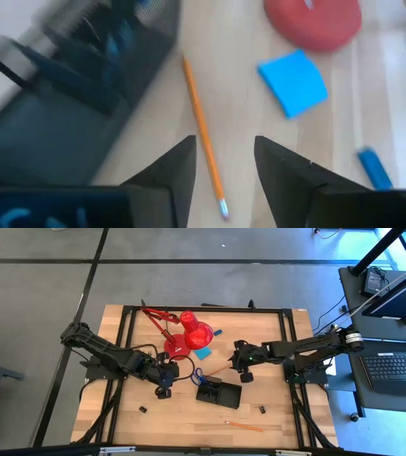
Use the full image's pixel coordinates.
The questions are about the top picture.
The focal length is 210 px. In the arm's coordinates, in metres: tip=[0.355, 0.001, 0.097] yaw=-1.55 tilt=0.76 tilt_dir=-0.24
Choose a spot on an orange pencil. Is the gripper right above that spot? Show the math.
Orange pencil: pixel (202, 135)
Going straight down, the gripper lands at: (187, 170)
Error right in the image ~ 0.015 m
Error up in the image ~ 0.036 m
Image right, in the arm's axes = (cos(yaw), sin(yaw)) = (cos(-1.55), sin(-1.55)) = (0.021, -1.000)
Image up, in the arm's axes = (-sin(yaw), cos(yaw)) = (1.000, 0.021)
Move = error right * image right + error up * image up = 0.015 * (0.021, -1.000) + 0.036 * (1.000, 0.021) = (0.036, -0.014) m
New position = tip + move = (0.355, 0.001) + (0.036, -0.014) = (0.391, -0.013) m
Distance to move = sqrt(0.036**2 + (-0.014)**2) = 0.039 m
Lined up (within 0.02 m)? 0.039 >= 0.02, so no
